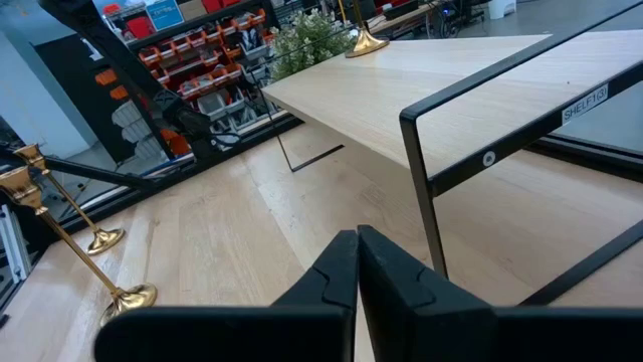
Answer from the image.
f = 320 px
Q: How far does the hand need to go straight ahead to be even with the brass candlestick at pixel 23,191? (Unit: inches) No need to be exact. Digits only.
A: 7
Q: How far is the brass candlestick at pixel 23,191 laterally from where the fingertips are? (Unit: inches) No need to be exact. Digits only. Count right as positive.
A: -11
